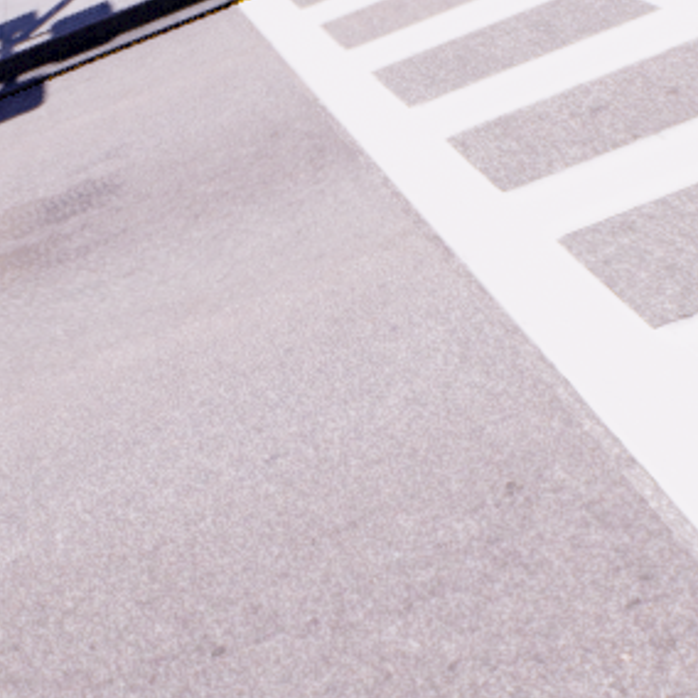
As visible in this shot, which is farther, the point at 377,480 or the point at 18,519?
the point at 18,519

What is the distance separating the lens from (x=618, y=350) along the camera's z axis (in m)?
3.59

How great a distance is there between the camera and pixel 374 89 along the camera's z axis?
6.14 m

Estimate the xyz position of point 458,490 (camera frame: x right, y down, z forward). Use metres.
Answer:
(0.42, 0.57, 3.18)

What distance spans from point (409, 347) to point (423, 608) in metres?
1.41

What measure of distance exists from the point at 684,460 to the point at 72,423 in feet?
9.26

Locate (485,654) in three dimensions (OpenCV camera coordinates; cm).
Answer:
(44, 103, 265)

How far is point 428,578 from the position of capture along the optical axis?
2902 millimetres

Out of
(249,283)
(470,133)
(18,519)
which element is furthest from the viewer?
(470,133)

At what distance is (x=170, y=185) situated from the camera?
18.9ft

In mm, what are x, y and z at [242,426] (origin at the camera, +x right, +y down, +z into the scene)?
(-525, 378, 3696)

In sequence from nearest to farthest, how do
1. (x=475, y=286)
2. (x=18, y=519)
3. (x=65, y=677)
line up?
(x=65, y=677) < (x=18, y=519) < (x=475, y=286)

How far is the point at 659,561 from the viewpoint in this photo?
9.19ft

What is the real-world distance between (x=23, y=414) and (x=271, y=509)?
1.71 metres

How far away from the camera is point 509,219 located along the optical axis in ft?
14.7

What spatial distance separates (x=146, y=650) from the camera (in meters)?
2.88

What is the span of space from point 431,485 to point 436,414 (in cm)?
40

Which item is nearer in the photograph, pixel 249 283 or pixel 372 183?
pixel 249 283

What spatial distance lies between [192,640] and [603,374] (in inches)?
79.6

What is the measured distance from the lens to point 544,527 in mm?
2982

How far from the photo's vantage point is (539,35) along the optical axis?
242 inches

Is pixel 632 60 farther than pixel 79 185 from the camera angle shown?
No

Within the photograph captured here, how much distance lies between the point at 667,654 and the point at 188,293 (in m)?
3.13
